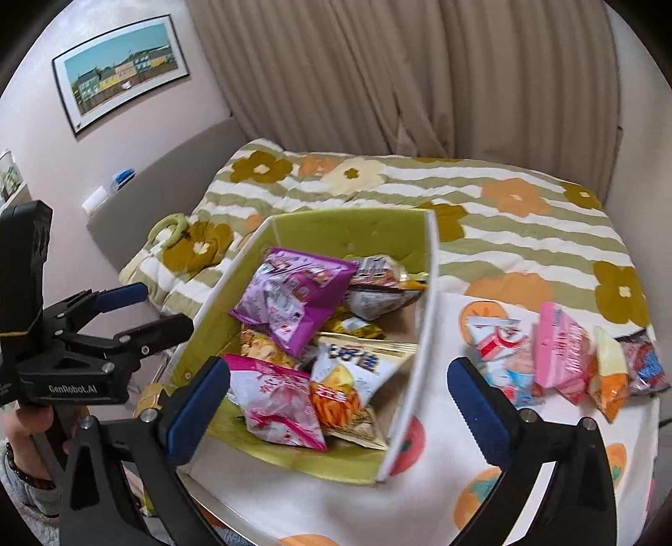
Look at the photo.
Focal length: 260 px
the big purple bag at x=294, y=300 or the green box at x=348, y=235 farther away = The green box.
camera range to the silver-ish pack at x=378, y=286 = 28.9 cm.
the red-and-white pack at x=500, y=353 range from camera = 23.5 cm.
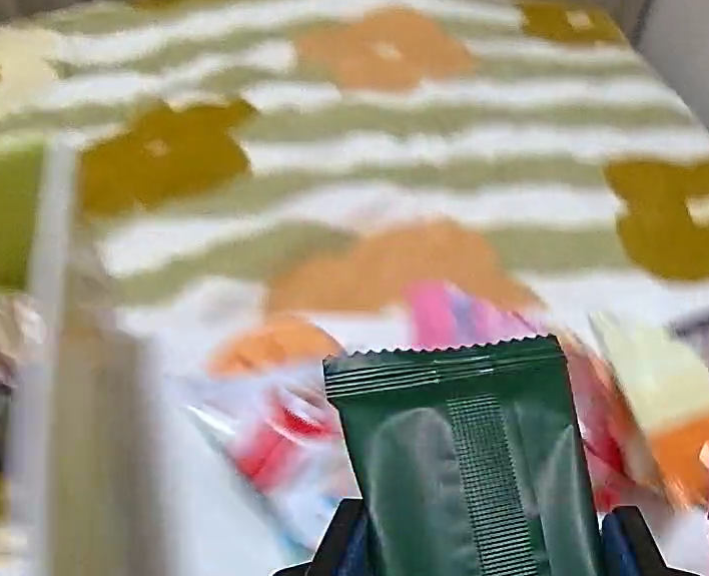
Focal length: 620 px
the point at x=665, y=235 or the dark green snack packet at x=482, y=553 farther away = The point at x=665, y=235.
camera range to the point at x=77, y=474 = 24.2 cm.
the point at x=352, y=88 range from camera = 90.8 cm.
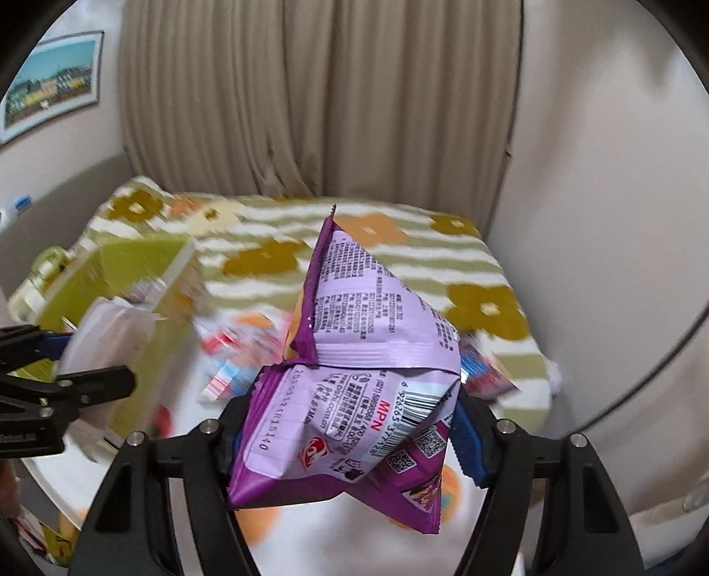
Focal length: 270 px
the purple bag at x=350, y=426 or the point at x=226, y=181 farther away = The point at x=226, y=181.
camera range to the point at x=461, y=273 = 88.3 cm.
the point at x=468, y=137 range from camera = 111.9 cm.
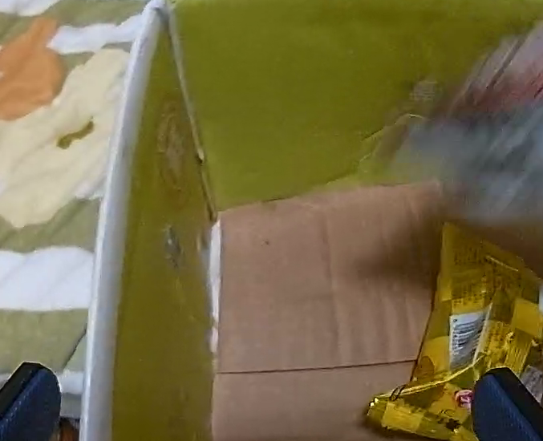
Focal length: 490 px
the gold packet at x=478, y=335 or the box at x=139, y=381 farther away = The gold packet.
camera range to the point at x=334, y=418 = 21.5 cm.
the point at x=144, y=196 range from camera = 16.1 cm.
